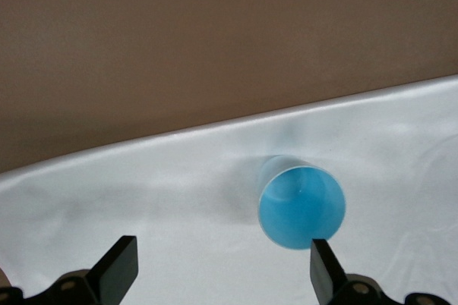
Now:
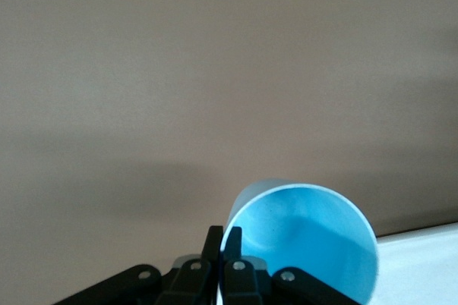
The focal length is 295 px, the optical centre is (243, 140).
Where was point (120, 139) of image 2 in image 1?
out of view
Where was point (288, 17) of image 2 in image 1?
out of view
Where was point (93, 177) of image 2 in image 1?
out of view
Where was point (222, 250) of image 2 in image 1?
on the gripper
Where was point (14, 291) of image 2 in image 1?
out of view
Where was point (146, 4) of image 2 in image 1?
out of view
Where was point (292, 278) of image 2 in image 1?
on the gripper
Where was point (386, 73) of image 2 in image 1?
out of view
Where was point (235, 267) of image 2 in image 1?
on the gripper
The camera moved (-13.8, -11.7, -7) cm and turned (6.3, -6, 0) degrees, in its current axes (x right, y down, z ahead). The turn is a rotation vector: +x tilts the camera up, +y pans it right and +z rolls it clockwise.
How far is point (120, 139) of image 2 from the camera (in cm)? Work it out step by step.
In image 1: out of view, so can't triangulate
Depth ≈ 38.6 cm
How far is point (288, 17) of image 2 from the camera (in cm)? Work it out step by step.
In image 1: out of view, so can't triangulate
Depth ≈ 36.9 cm
